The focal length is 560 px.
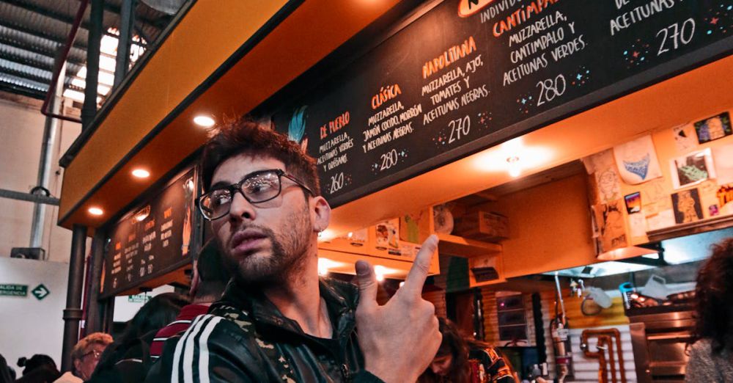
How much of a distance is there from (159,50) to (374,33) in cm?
204

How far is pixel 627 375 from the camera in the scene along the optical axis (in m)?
5.43

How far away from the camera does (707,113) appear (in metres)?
1.91

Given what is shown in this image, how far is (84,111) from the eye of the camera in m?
6.18

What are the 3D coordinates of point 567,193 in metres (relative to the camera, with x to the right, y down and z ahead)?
(1.95, 0.02, 5.44)

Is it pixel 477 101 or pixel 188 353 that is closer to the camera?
pixel 188 353

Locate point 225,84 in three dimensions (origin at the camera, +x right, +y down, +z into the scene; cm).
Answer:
(-83, -63, 329)

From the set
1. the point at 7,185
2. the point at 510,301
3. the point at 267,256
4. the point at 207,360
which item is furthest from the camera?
the point at 7,185

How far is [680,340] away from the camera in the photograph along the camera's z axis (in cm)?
455

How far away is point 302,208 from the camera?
1.37 meters

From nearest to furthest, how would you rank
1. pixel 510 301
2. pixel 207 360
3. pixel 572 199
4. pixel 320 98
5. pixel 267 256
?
pixel 207 360
pixel 267 256
pixel 320 98
pixel 572 199
pixel 510 301

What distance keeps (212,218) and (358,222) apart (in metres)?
1.92

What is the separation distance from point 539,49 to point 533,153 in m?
0.46

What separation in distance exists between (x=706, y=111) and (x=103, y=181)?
468cm

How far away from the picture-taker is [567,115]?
6.01 ft

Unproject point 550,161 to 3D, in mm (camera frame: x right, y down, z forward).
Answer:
(778, -125, 2373)

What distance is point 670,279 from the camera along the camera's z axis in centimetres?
532

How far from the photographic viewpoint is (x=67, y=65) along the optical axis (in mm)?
11359

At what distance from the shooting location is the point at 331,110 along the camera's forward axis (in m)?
2.97

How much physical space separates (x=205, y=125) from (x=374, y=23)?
1662 mm

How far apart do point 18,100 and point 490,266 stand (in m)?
10.9

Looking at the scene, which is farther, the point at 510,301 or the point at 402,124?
the point at 510,301

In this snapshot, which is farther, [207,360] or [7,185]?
[7,185]
